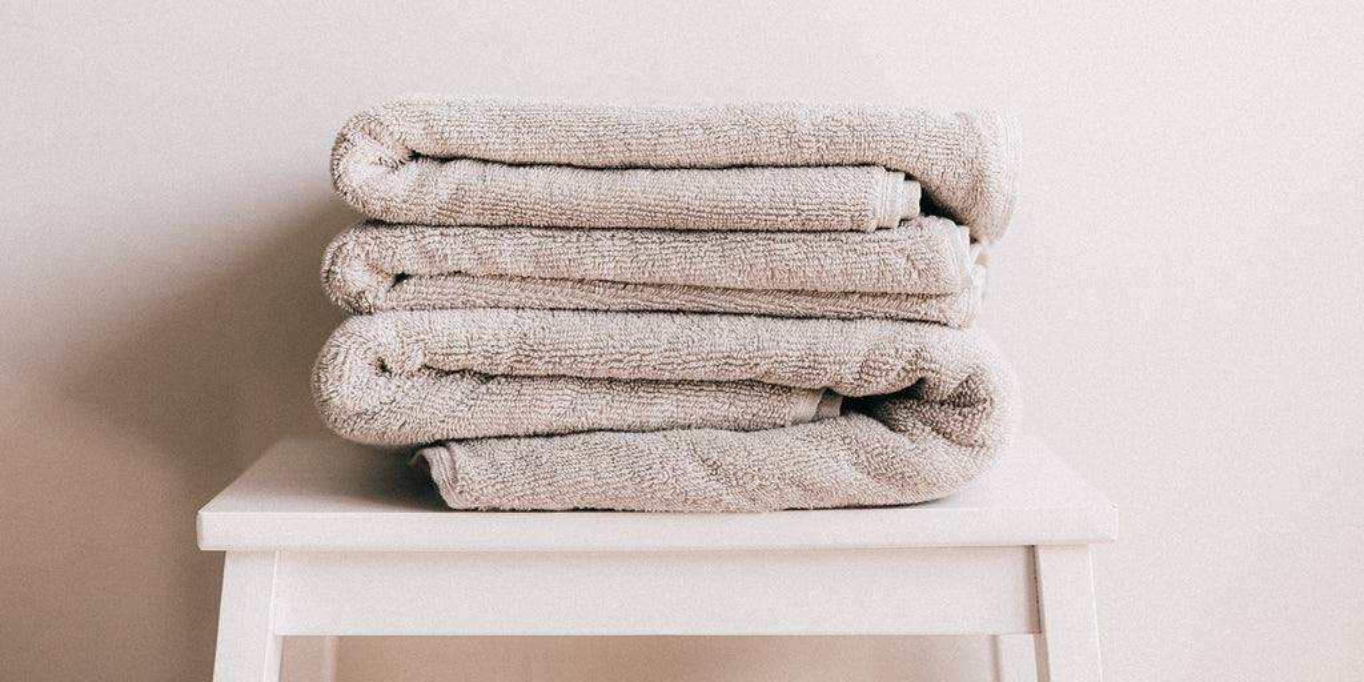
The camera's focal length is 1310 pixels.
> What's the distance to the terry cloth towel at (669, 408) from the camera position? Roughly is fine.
Maybe 59 cm.
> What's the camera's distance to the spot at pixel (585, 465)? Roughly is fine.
Its depth is about 57 cm.
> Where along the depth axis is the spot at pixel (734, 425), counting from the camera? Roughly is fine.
It's roughly 60 cm from the lens.
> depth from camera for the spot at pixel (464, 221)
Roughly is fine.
Close to 59 cm.
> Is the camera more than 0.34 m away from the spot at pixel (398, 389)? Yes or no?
yes
